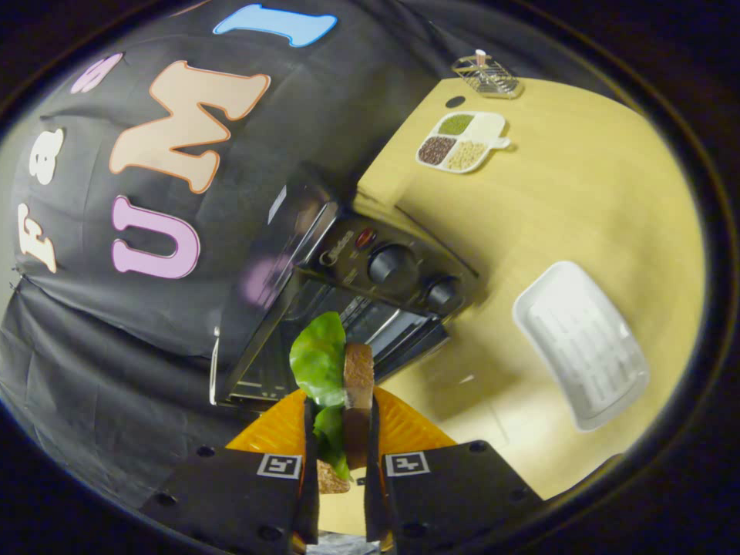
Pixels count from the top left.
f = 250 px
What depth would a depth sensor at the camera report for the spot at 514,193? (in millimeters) 261 mm
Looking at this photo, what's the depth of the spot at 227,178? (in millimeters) 516 mm
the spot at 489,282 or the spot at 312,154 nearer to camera the spot at 489,282
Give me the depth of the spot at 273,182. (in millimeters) 573 mm
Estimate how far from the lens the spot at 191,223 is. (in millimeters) 555 mm
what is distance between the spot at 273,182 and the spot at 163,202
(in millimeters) 314 mm
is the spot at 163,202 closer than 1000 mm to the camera yes
